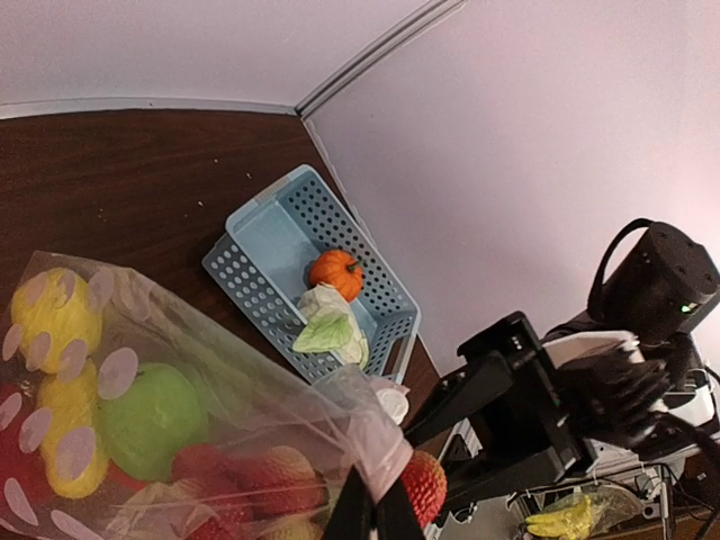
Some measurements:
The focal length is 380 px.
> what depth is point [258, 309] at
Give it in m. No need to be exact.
0.42 m
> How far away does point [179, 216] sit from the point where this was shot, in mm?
413 mm
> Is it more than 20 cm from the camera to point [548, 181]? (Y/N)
Y
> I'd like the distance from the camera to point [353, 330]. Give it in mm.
460 mm
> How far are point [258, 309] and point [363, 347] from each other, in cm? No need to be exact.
14 cm
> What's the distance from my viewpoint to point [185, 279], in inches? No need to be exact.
15 in
